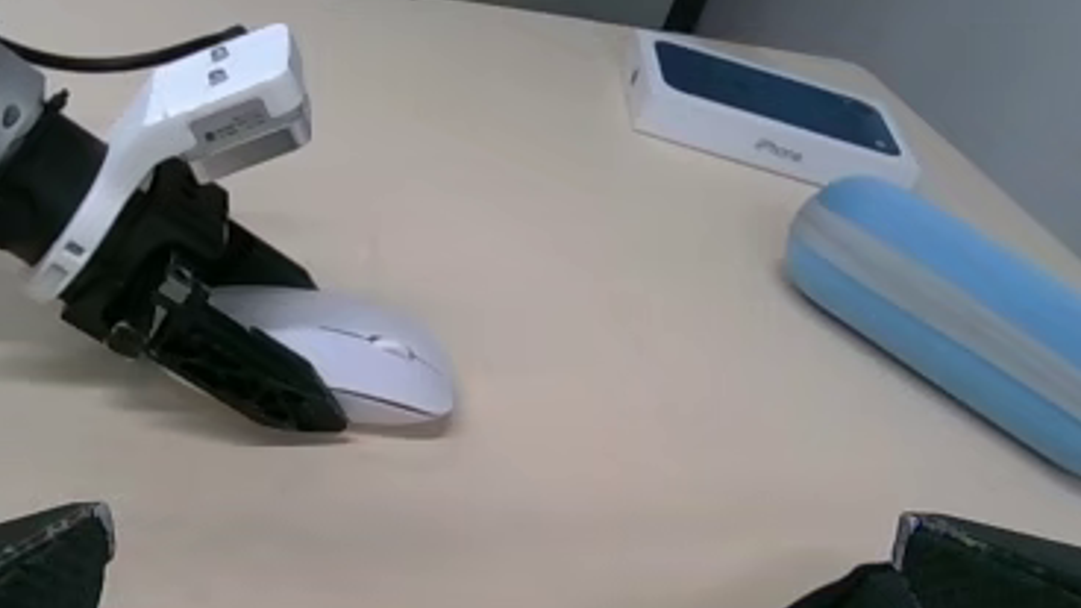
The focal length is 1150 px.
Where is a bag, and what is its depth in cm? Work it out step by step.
Position in the image: (1003, 336)
Endpoints: (952, 395), (1034, 266)
Span in pixels = √((1034 − 952)² + (395 − 266)²) = 153 px
Real span ≈ 7.1 cm
Distance from the camera = focal length × real span / span in pixels = 1150 × 7.1 / 153 = 53.4 cm
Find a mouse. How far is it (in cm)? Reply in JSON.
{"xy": [389, 374], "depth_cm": 40.5}
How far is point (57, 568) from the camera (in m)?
0.088
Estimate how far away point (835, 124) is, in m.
0.691
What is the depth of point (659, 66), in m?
0.685
